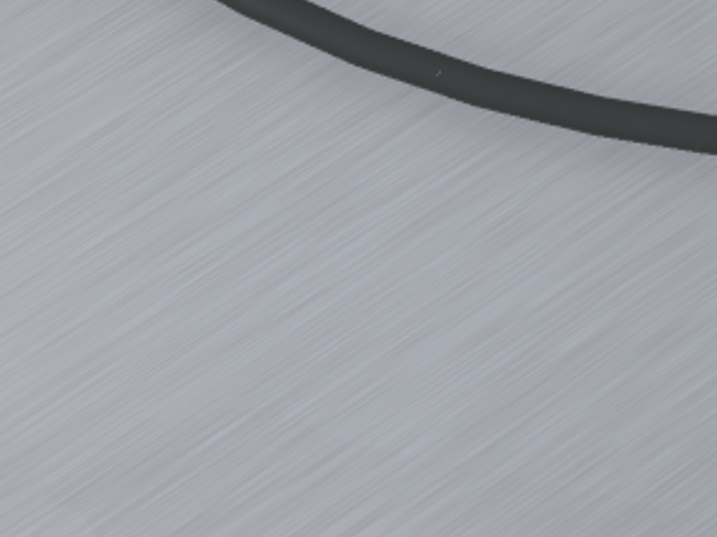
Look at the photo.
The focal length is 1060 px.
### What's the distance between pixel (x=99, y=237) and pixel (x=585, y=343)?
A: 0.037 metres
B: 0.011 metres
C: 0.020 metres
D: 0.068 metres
D

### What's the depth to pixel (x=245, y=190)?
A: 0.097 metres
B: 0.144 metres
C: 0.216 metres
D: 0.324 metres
B

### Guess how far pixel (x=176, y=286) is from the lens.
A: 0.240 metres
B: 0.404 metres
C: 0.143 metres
C

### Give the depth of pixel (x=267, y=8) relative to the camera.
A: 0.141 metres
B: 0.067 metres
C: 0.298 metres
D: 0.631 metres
A

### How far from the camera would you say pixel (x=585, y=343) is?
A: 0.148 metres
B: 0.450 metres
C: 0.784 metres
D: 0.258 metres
A

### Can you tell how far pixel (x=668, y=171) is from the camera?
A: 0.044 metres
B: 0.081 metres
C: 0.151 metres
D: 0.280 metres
C

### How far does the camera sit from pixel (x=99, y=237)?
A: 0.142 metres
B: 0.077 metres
A

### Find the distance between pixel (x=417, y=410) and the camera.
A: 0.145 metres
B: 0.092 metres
A

